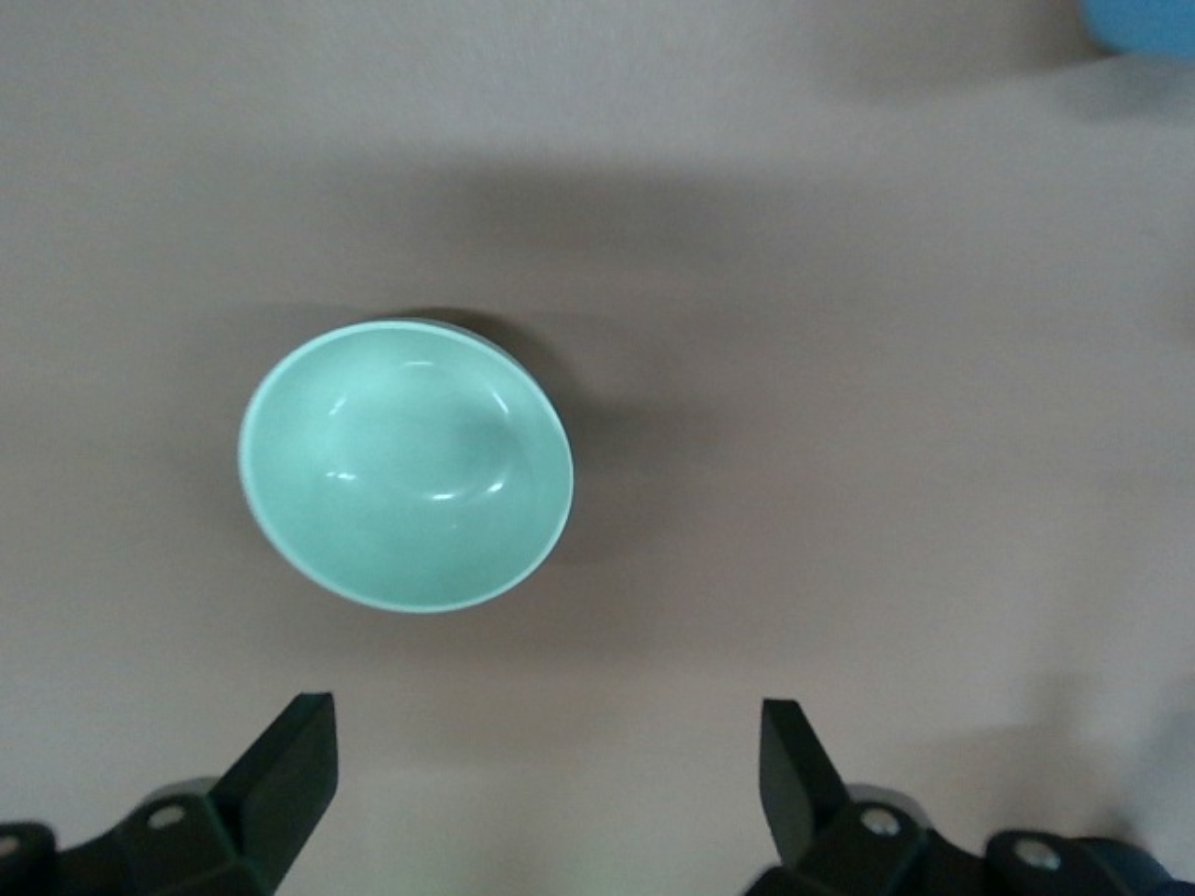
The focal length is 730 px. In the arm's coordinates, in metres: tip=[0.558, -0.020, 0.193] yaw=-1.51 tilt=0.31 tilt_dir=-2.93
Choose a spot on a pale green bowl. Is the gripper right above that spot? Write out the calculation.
Pale green bowl: at (407, 462)
Spot straight below the gripper: (553, 430)
Error right in the picture: about -0.071 m
Error up in the picture: about -0.025 m
Picture right, in the arm's axes = (cos(yaw), sin(yaw)) = (cos(-1.51), sin(-1.51)) = (0.061, -0.998)
Picture up, in the arm's axes = (-sin(yaw), cos(yaw)) = (0.998, 0.061)
Move = error right * picture right + error up * picture up = -0.071 * (0.061, -0.998) + (-0.025) * (0.998, 0.061) = (-0.029, 0.069) m
Goal = tip + move = (0.558, -0.020) + (-0.029, 0.069) = (0.529, 0.049) m
Length of the move = sqrt((-0.029)^2 + 0.069^2) = 0.075 m
Lined up (within 0.02 m)? 0.075 >= 0.02, so no
